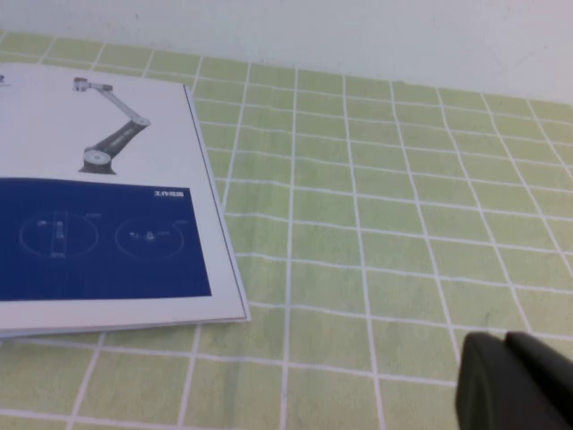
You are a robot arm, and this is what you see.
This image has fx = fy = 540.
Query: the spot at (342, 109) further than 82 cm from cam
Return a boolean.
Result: False
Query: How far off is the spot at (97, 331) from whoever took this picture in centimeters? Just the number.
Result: 28.4
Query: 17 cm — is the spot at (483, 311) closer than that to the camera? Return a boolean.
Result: False
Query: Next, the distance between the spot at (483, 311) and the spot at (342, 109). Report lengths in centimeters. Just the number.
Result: 24.7
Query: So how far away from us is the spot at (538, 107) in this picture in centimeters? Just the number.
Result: 56.1
